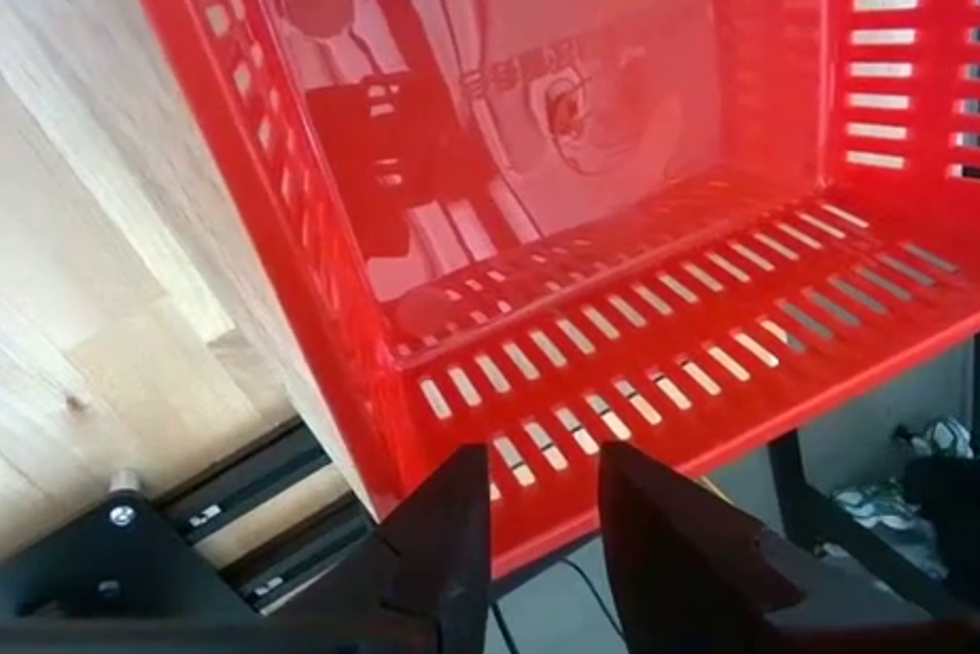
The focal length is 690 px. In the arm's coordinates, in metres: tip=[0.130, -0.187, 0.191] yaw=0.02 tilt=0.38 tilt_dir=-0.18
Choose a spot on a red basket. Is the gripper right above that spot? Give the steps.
Red basket: pixel (645, 181)
Spot straight below the gripper: (311, 223)
Gap right in the image ≈ 0.128 m
Gap up in the image ≈ 0.017 m
Image right, in the arm's axes = (cos(yaw), sin(yaw)) = (cos(0.02), sin(0.02)) = (1.000, 0.020)
Image up, in the arm's axes = (-sin(yaw), cos(yaw)) = (-0.020, 1.000)
Move = gap right * image right + gap up * image up = 0.128 * (1.000, 0.020) + 0.017 * (-0.020, 1.000) = (0.128, 0.020) m
New position = tip + move = (0.130, -0.187) + (0.128, 0.020) = (0.258, -0.167) m
Length of the move = sqrt(0.128^2 + 0.020^2) = 0.130 m
Lined up (within 0.02 m)? 0.130 >= 0.02, so no
